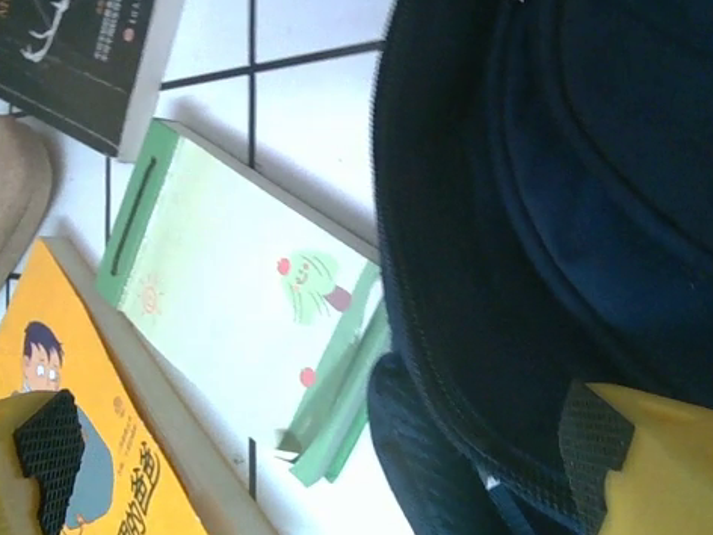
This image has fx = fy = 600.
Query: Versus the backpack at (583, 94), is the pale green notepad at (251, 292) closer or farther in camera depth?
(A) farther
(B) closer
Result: (A)
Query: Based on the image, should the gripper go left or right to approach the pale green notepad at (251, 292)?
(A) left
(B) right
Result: (A)
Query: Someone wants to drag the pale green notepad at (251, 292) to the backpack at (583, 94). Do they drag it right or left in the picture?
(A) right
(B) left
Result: (A)
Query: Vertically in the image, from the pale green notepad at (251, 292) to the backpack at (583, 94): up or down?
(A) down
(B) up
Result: (B)
